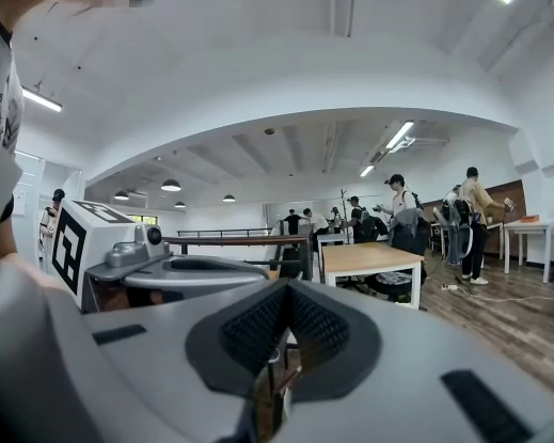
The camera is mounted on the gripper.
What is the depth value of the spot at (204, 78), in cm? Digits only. 139.6
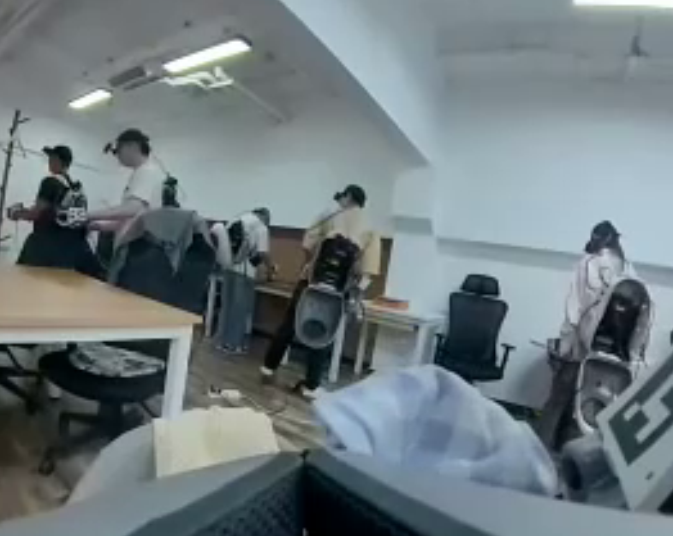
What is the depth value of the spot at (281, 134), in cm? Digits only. 398.6
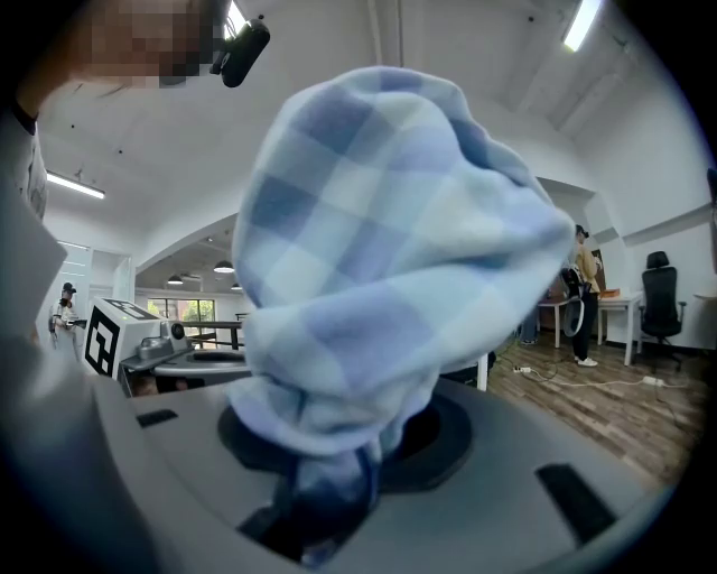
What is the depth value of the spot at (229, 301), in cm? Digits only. 568.6
